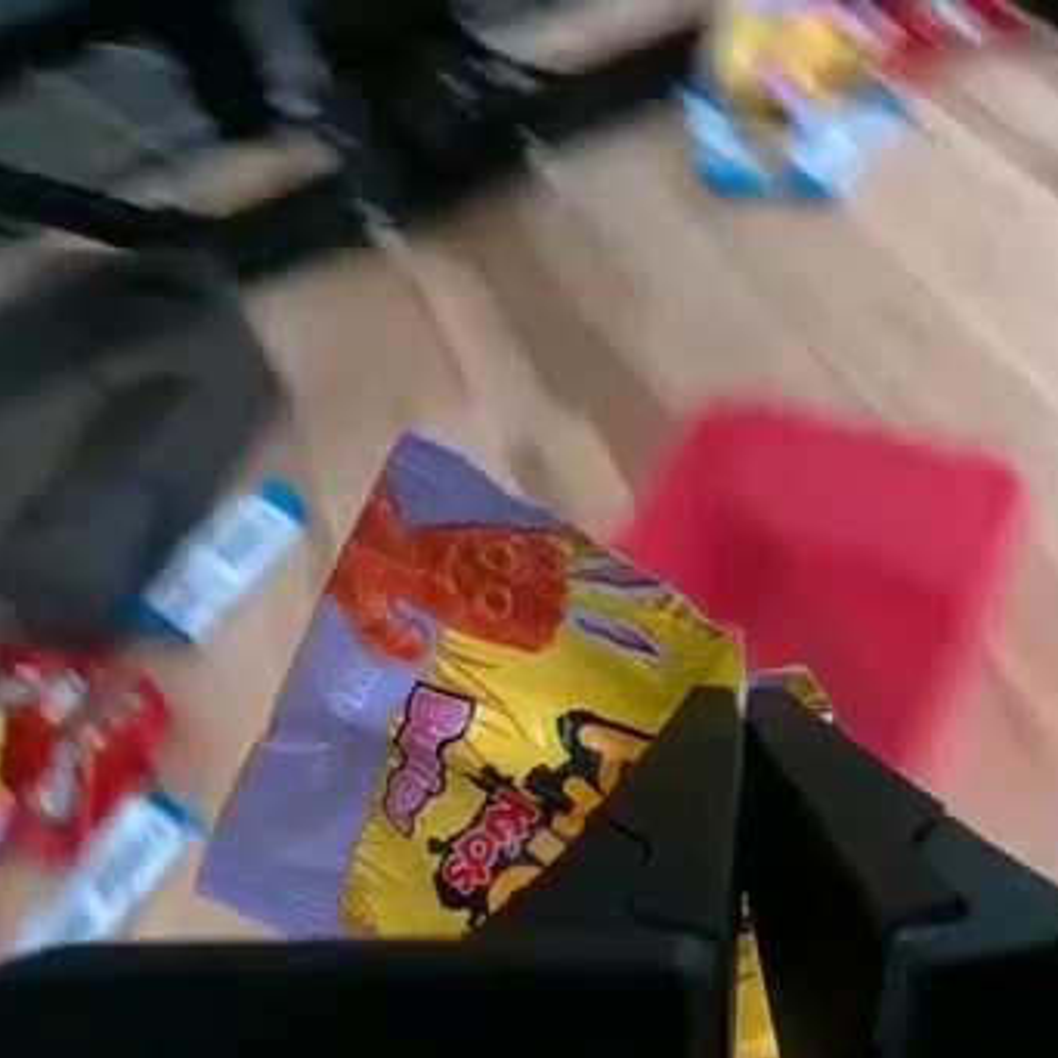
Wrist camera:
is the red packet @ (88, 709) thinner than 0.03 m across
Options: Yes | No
No
